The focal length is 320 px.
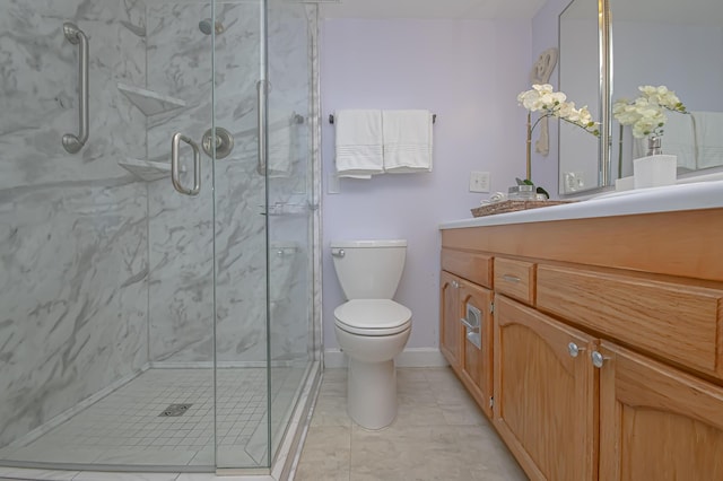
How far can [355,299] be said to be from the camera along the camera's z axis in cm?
162

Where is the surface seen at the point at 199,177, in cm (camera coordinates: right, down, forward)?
(-68, -26, 135)

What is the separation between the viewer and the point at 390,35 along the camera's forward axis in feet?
5.97

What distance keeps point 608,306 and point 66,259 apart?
1.82 meters

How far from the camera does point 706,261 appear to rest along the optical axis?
43cm

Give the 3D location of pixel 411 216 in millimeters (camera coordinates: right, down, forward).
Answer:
(290, -140, 1849)

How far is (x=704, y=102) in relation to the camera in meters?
0.95

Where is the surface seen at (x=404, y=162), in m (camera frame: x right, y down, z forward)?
(0.23, -0.42, 1.71)

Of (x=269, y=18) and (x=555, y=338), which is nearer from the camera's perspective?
(x=555, y=338)

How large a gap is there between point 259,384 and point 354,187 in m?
1.15

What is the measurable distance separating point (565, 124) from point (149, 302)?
2.32 m

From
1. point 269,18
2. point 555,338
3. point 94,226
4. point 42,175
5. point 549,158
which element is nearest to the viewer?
point 555,338

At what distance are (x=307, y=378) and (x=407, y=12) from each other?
201cm

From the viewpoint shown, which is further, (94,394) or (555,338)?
(94,394)

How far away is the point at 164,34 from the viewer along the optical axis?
168cm

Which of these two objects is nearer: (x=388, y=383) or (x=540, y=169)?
(x=388, y=383)

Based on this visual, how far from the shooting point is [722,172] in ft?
2.91

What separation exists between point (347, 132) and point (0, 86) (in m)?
1.32

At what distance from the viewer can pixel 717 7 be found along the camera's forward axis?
0.91 m

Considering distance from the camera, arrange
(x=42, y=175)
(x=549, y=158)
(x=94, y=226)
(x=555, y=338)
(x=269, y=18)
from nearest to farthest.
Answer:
1. (x=555, y=338)
2. (x=269, y=18)
3. (x=42, y=175)
4. (x=94, y=226)
5. (x=549, y=158)

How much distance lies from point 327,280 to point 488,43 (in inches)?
64.8

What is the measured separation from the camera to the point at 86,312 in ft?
4.59

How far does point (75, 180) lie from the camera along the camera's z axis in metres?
1.34
